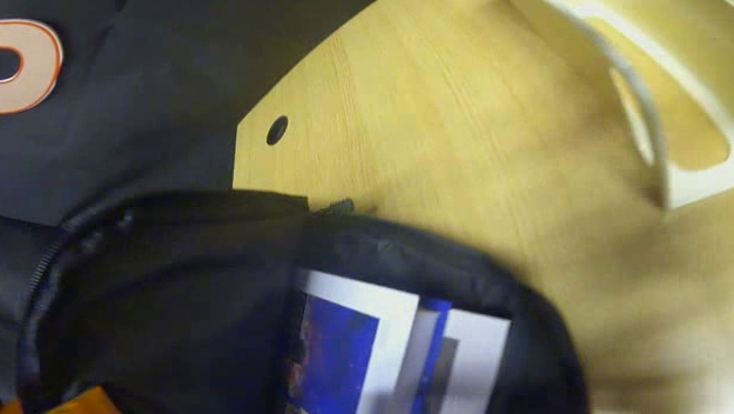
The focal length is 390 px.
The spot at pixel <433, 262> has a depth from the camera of 25.3 centimeters.
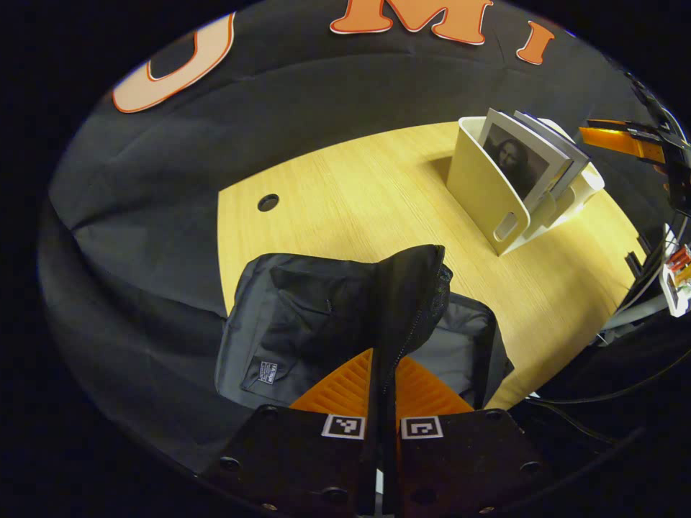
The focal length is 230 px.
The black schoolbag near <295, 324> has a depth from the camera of 32.6 centimeters.
